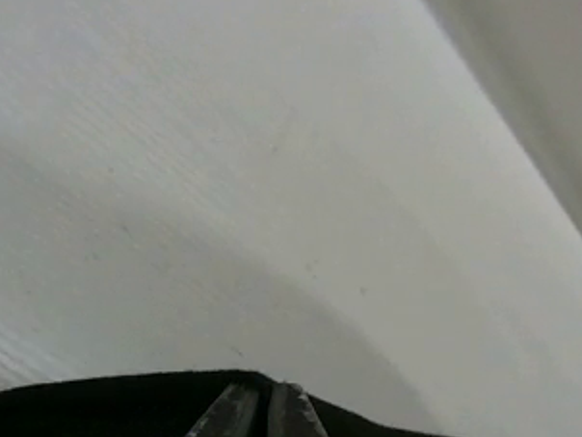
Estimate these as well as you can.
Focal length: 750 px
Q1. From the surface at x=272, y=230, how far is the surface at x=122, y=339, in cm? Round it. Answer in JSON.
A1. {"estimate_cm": 10}

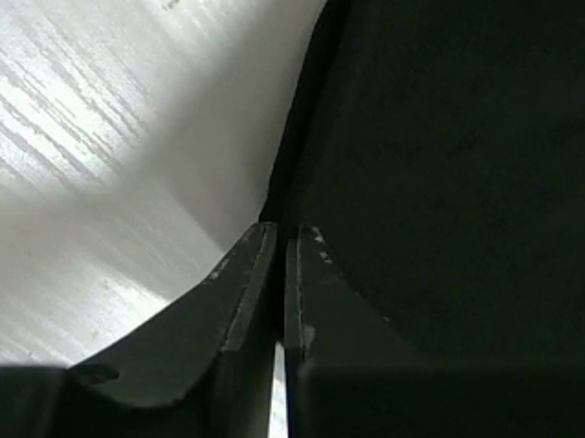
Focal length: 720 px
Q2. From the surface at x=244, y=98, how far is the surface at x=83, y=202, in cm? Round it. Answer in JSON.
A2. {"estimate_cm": 5}

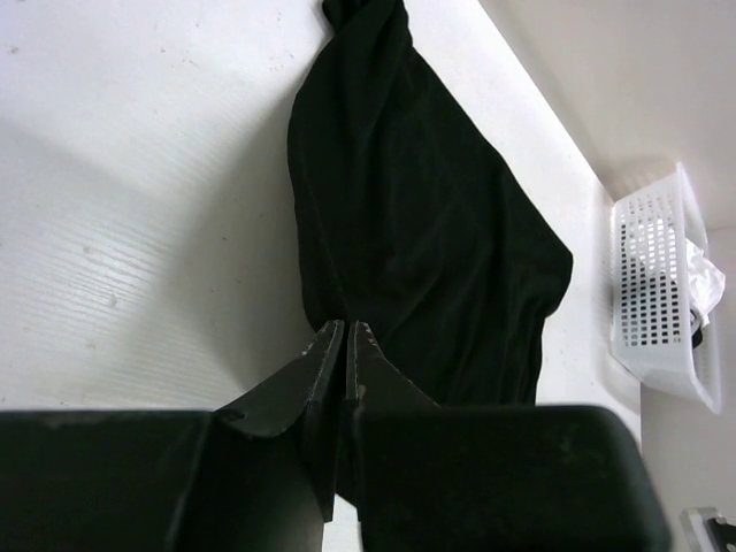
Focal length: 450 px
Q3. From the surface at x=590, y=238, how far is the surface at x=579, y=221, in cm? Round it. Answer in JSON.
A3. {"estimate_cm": 5}

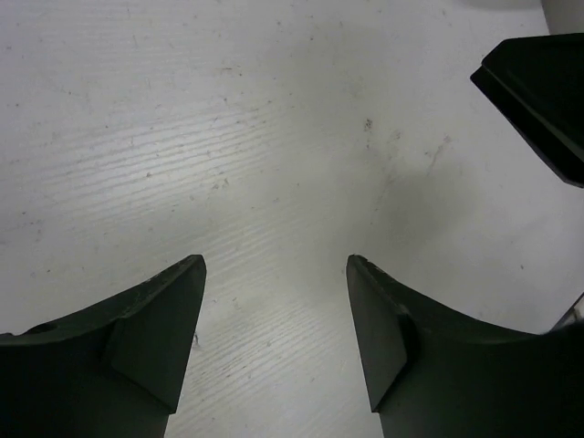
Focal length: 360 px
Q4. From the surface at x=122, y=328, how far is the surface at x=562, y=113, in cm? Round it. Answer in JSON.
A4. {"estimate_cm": 18}

